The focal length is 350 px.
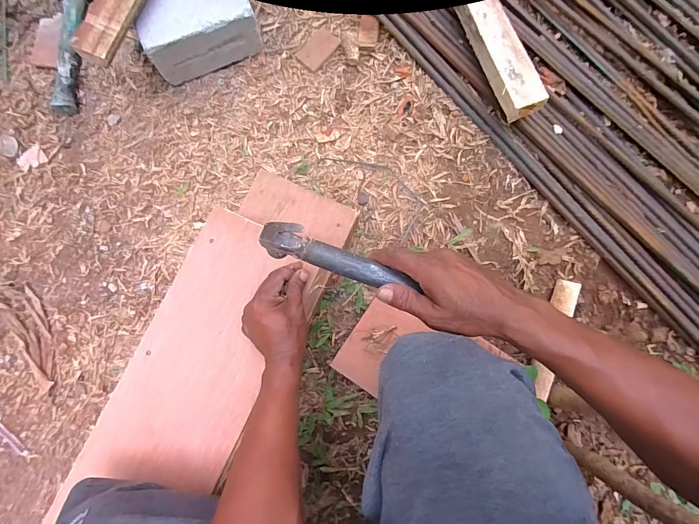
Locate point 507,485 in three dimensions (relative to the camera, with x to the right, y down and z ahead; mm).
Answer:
(110, 155, 246)

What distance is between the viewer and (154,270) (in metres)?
0.658

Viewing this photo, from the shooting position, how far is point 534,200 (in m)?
0.669

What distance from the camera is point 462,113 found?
68.4 centimetres

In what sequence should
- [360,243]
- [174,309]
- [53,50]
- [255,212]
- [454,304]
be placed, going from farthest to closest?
[53,50]
[360,243]
[255,212]
[174,309]
[454,304]

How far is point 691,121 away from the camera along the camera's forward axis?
697 mm

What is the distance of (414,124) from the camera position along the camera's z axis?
2.279ft

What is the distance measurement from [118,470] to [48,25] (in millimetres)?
869

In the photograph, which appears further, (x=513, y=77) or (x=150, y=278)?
(x=150, y=278)

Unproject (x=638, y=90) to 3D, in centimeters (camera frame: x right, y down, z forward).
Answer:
(57.7, -34.1, 70.6)

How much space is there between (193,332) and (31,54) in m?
0.719

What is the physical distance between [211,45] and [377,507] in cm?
76.9

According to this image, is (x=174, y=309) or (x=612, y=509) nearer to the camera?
(x=174, y=309)

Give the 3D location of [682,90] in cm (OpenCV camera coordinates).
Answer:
(65.8, -33.9, 69.9)

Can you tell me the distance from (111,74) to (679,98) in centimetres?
114.6

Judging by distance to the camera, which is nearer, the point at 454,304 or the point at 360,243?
the point at 454,304

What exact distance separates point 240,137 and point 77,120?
33.7 centimetres

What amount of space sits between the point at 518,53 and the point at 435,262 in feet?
1.622

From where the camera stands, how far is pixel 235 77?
0.718 meters

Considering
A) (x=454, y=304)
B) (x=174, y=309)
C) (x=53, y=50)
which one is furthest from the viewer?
(x=53, y=50)

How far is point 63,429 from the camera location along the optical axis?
0.626 meters

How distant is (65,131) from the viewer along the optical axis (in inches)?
27.86

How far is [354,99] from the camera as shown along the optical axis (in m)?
0.712
